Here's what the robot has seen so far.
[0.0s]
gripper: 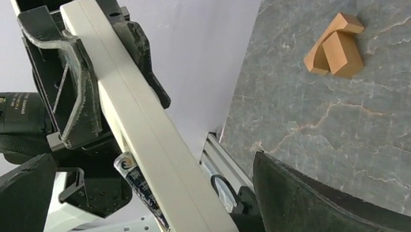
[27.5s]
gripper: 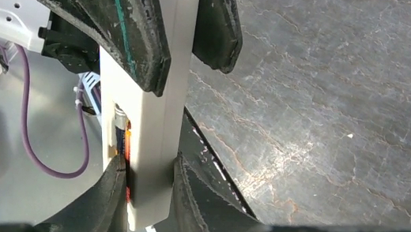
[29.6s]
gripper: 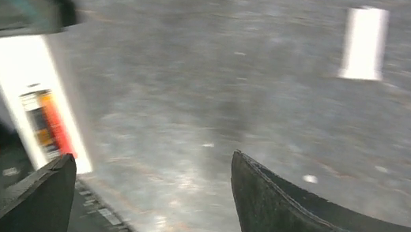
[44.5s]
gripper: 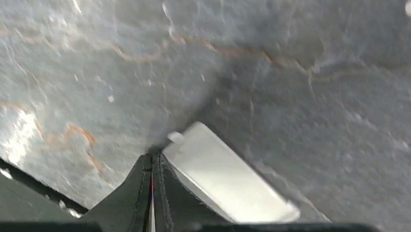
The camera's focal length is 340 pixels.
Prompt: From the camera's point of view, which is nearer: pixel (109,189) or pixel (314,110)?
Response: pixel (314,110)

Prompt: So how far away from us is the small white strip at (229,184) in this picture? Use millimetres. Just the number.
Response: 153

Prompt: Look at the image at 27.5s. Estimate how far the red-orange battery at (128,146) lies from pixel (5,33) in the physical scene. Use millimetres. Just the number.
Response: 334

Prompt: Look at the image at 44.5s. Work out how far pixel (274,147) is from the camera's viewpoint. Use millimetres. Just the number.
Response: 144

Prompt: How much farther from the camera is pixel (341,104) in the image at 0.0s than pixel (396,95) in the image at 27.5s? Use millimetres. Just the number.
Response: 98

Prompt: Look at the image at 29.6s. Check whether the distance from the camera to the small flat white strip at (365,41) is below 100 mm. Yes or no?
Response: No.

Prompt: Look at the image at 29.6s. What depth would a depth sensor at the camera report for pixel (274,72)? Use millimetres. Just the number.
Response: 338

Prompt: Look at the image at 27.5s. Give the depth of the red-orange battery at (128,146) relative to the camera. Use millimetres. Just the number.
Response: 126

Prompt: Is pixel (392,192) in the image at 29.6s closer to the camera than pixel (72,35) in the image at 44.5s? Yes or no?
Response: No.

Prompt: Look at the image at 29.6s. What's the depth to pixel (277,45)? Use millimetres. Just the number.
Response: 341

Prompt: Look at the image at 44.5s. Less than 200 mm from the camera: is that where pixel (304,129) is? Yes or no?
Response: Yes.

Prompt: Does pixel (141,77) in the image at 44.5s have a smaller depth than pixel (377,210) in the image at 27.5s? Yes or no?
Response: Yes.

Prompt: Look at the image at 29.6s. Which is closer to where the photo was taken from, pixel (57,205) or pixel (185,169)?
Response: pixel (57,205)

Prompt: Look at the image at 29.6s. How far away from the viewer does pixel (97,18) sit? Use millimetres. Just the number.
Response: 415

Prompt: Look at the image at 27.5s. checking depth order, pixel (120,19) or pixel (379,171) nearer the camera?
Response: pixel (120,19)

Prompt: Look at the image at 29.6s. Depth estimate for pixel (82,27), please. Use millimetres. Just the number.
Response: 422

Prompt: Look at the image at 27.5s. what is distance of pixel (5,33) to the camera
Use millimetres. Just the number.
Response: 368

